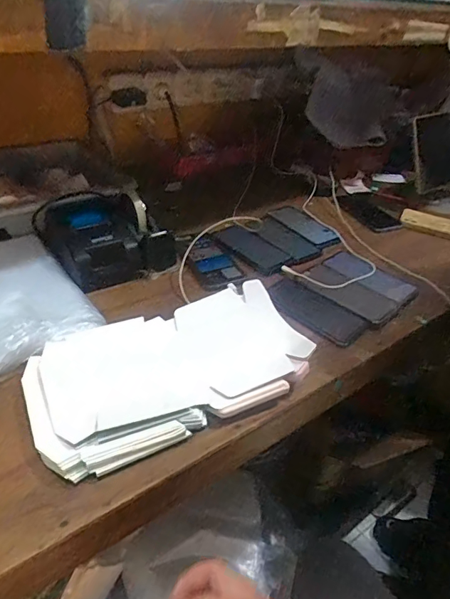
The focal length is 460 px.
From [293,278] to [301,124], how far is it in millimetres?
436

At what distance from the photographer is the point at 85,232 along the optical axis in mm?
702

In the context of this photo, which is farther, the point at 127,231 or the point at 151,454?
the point at 127,231

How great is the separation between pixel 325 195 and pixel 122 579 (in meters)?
0.831

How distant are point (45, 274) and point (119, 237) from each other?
4.88 inches

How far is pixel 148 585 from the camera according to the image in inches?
29.54

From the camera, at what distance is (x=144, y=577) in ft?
2.466

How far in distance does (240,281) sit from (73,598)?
53.2 centimetres

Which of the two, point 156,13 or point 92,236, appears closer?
point 156,13

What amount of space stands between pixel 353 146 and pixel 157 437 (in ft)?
2.816

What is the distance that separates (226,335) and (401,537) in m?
0.864

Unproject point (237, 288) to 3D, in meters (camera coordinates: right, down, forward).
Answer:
(0.020, -0.018, 0.739)

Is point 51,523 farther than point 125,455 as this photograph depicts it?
No

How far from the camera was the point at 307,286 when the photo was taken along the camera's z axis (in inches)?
28.78

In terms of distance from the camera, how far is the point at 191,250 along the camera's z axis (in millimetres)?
769

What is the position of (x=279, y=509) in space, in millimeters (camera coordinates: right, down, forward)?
(109, 422, 916)

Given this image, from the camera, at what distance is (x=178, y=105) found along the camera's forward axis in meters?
0.834

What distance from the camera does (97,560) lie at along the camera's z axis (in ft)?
2.390

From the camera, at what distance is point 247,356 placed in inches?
23.14

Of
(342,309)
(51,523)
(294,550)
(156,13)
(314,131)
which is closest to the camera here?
(51,523)

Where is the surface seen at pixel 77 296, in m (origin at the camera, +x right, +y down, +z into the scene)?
(-0.214, -0.005, 0.660)

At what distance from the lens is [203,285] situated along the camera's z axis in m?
0.737

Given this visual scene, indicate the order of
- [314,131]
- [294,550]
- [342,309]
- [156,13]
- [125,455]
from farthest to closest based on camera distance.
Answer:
[314,131] → [294,550] → [342,309] → [156,13] → [125,455]
